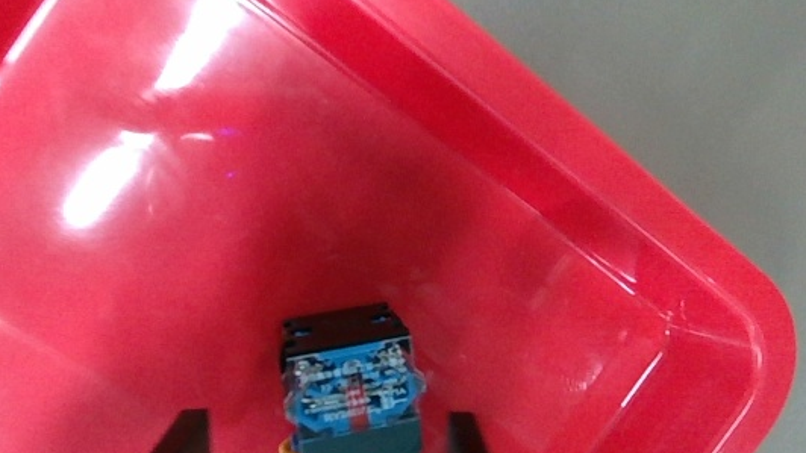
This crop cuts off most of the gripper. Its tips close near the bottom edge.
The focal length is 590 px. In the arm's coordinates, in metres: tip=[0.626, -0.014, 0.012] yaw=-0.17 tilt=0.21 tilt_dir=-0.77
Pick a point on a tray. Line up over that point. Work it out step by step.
Tray: at (232, 376)
Where the gripper would land: (328, 437)
Gap right in the image ≈ -0.026 m
Gap up in the image ≈ 0.014 m
Image right, in the arm's axes = (cos(yaw), sin(yaw)) = (cos(-0.17), sin(-0.17)) = (0.986, -0.169)
Image up, in the arm's axes = (-sin(yaw), cos(yaw)) = (0.169, 0.986)
Move = gap right * image right + gap up * image up = -0.026 * (0.986, -0.169) + 0.014 * (0.169, 0.986) = (-0.023, 0.018) m
New position = tip + move = (0.626, -0.014) + (-0.023, 0.018) = (0.603, 0.004) m
Length of the move = sqrt((-0.023)^2 + 0.018^2) = 0.029 m
Lined up before the move (within 0.02 m)? 0.029 >= 0.02, so no
